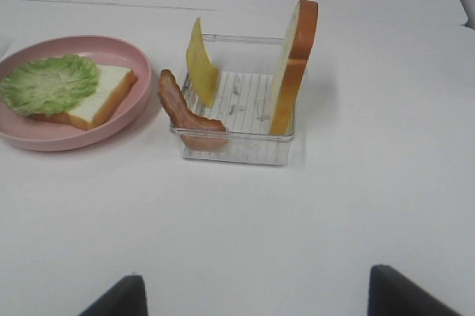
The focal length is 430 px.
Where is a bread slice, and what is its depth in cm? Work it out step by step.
Location: (95, 110)
Edges: (62, 123), (131, 69)
Span in pixels = √((131 - 62)² + (123 - 69)²) = 88 px
Real span ≈ 11.1 cm
Distance from the camera = focal length · real span / span in pixels = 430 · 11.1 / 88 = 54.2 cm
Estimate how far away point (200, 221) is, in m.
0.42
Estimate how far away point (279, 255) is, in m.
0.40
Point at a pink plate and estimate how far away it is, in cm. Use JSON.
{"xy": [23, 132], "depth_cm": 49.4}
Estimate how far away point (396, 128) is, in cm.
51.0
